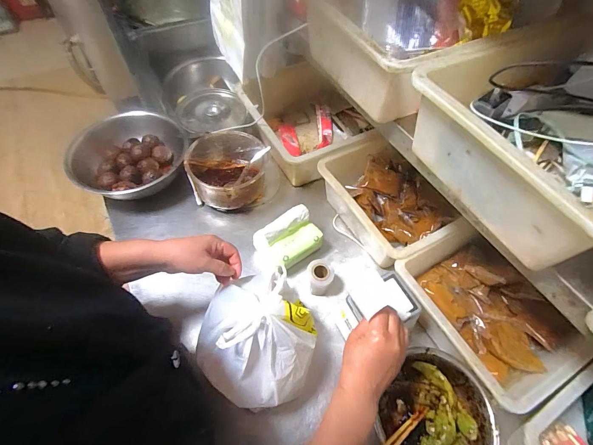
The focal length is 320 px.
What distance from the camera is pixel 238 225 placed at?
73.7 cm

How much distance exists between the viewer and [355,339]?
41.7 cm

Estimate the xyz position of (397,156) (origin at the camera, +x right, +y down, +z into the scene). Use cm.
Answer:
(23.9, -15.7, 76.7)

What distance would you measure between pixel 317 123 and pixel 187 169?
39.9 cm

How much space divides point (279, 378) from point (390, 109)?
428mm

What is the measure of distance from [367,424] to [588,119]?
453mm

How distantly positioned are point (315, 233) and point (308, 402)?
0.304 m

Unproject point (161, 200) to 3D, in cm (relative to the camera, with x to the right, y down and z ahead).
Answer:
(-31.5, -5.1, 75.2)

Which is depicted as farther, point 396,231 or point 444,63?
point 396,231

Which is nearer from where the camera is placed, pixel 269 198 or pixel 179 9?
pixel 269 198

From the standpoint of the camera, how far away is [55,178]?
2011 mm

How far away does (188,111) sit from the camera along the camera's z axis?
31.68 inches

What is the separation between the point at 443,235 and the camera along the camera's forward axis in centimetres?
60.1

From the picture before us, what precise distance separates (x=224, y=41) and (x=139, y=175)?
0.368 metres

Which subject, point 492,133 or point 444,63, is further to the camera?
point 444,63

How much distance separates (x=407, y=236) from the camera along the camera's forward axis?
689mm

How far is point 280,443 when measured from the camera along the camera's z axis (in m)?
0.507

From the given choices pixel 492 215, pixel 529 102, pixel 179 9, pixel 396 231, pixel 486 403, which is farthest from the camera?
pixel 179 9

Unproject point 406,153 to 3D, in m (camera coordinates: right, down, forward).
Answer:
(0.172, -0.108, 0.507)

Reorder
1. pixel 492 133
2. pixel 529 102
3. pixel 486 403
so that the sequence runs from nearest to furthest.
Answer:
1. pixel 492 133
2. pixel 529 102
3. pixel 486 403

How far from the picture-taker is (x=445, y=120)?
374 mm

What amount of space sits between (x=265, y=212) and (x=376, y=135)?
31.5 centimetres

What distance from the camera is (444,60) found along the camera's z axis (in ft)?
1.309
